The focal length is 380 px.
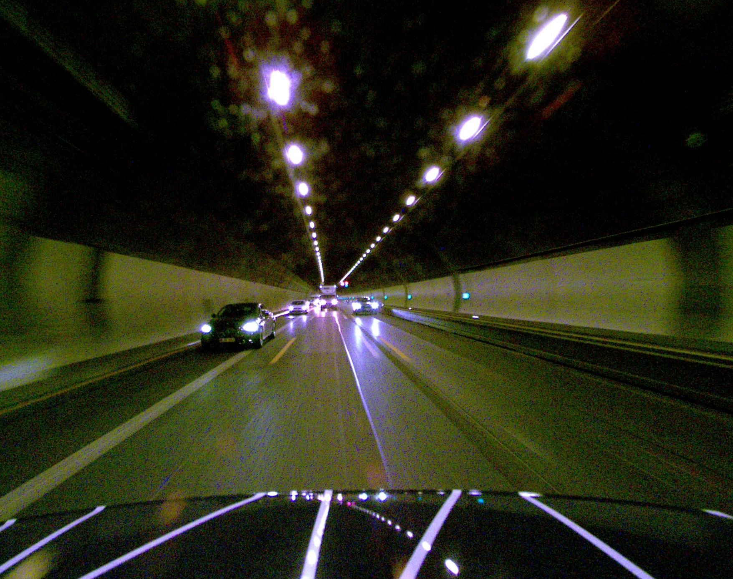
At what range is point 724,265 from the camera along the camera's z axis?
10.8 metres

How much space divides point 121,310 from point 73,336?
2380 millimetres

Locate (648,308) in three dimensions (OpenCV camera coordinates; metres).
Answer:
(8.91, 0.63, 13.15)

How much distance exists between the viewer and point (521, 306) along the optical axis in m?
21.2

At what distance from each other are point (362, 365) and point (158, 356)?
6.13 m

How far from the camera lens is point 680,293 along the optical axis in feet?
39.8

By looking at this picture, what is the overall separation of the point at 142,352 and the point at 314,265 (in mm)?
53874

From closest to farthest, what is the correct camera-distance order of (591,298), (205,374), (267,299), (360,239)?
(205,374) → (591,298) → (267,299) → (360,239)

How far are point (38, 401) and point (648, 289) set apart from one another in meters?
16.4

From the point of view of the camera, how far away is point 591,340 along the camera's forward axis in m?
12.9

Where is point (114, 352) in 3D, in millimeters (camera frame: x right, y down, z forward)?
(-7334, 1813, 10255)

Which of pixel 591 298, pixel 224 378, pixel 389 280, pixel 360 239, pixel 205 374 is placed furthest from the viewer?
pixel 389 280

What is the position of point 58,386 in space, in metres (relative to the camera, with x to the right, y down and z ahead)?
(-6.10, 1.91, 6.87)

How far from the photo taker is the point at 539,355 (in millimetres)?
9036

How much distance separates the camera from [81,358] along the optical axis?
8.90 m

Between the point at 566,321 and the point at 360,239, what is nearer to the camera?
the point at 566,321

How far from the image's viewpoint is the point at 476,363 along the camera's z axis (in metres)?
9.30

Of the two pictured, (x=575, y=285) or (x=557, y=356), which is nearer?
(x=557, y=356)

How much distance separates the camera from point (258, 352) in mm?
11675

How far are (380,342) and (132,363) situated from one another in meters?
7.78

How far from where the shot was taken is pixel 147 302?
1297 centimetres

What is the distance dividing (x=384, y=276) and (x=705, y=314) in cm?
5285
